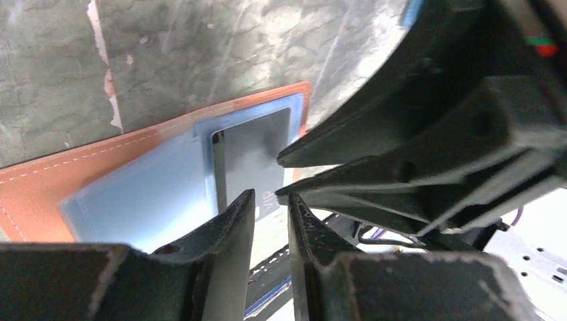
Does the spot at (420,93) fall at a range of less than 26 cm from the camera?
Yes.
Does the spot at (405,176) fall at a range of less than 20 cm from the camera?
Yes.
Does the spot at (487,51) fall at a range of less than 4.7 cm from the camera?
No.
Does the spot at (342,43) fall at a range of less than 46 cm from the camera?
Yes.
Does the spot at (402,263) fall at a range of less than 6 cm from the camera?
Yes.
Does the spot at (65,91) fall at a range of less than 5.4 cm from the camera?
No.
